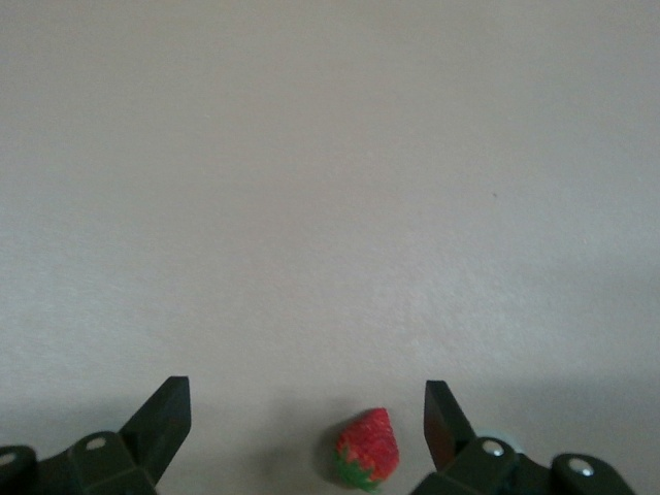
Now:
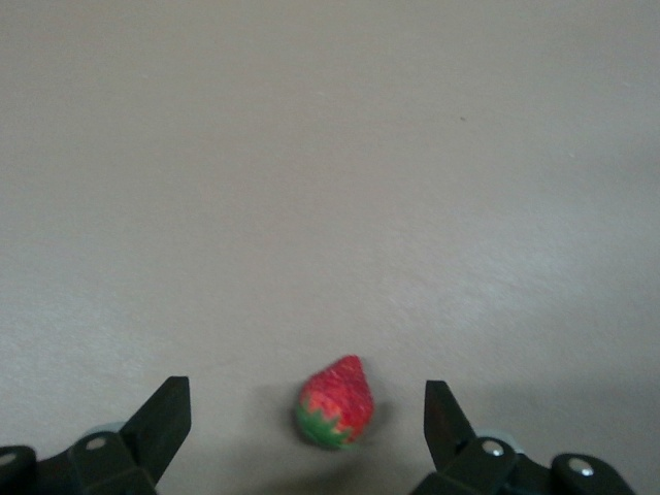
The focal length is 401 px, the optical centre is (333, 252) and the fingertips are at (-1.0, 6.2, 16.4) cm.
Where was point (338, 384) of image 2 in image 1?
[372, 439]
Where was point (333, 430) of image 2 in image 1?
[366, 479]
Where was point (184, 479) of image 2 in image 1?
out of view
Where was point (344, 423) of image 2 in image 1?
[377, 474]
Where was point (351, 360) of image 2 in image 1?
[381, 414]
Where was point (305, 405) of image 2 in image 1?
[343, 455]
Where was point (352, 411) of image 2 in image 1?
[383, 464]
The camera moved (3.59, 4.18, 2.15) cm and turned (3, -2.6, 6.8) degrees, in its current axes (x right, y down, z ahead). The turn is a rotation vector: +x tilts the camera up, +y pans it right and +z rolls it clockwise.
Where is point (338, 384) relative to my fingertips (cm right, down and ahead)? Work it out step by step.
Same point in image 1: (372, 439)
Lens distortion: small
With the camera's turn undone = (372, 439) rotated by (-3, 2.6, -6.8) degrees = (416, 459)
Parallax in x = 416 − 338 = 78 px
Pixels from centre = 416 − 333 = 83 px
Depth = (focal length × move right − pixels from centre × move ahead) ÷ parallax = (401 × 3.59 − 83 × 2.15) ÷ 78 = (1439.59 − 178.45) ÷ 78 = 1261.14 ÷ 78 = 16.2 cm
Right of the camera = (x − centre x) × depth ÷ focal length = (338 − 333) × 16.2 ÷ 401 = 0.2 cm
Down from the camera = (y − centre y) × depth ÷ focal length = (384 − 252) × 16.2 ÷ 401 = 5.3 cm
Offset = (right, down, depth) − fingertips = (0.2, 5.3, 16.2) − (-1.0, 6.2, 16.4) = (1.2, -0.9, -0.2) cm
Between the fingers? yes
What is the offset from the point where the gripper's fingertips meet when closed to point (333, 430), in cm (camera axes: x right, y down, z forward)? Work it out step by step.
Same point in image 1: (366, 479)
Lens distortion: small
With the camera's turn undone = (366, 479) rotated by (-3, 2.6, -6.8) degrees = (415, 502)
Parallax in x = 415 − 333 = 82 px
Pixels from centre = 415 − 333 = 82 px
Depth = (focal length × move right − pixels from centre × move ahead) ÷ parallax = (401 × 3.59 − 82 × 2.15) ÷ 82 = (1439.59 − 176.3) ÷ 82 = 1263.29 ÷ 82 = 15.4 cm
Right of the camera = (x − centre x) × depth ÷ focal length = (333 − 333) × 15.4 ÷ 401 = 0.0 cm
Down from the camera = (y − centre y) × depth ÷ focal length = (430 − 252) × 15.4 ÷ 401 = 6.8 cm
Offset = (right, down, depth) − fingertips = (0.0, 6.8, 15.4) − (-1.0, 6.2, 16.4) = (1.0, 0.6, -1.0) cm
Between the fingers? yes
